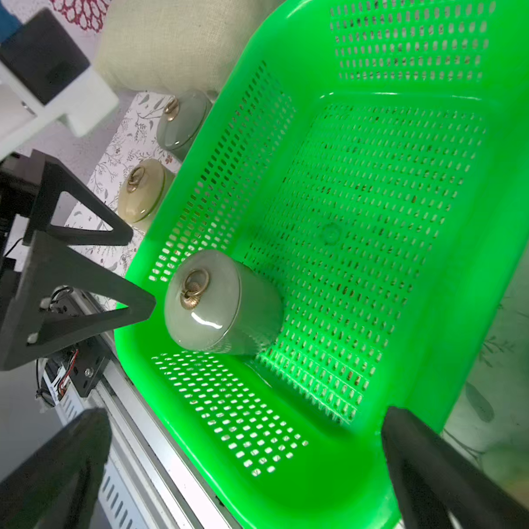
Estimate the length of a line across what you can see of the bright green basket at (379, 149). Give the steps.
Physical size ~ 26.5 cm
Edge pixels: (189, 154), (502, 293)
Size in pixels = sqrt((502 - 189)**2 + (293 - 154)**2) = 342 px
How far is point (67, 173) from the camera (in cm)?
19.3
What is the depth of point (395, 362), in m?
0.23
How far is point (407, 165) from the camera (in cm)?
27.7
